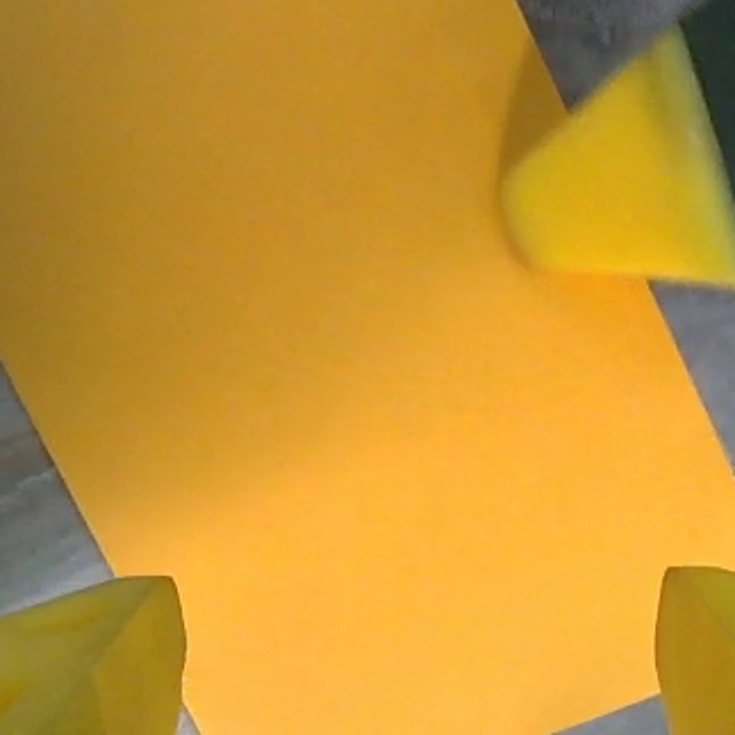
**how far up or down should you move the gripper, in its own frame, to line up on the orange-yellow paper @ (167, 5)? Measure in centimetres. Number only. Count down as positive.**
-4.9

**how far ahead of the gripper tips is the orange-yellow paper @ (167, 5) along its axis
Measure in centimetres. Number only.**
9.1

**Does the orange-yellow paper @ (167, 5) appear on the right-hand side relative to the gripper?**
No

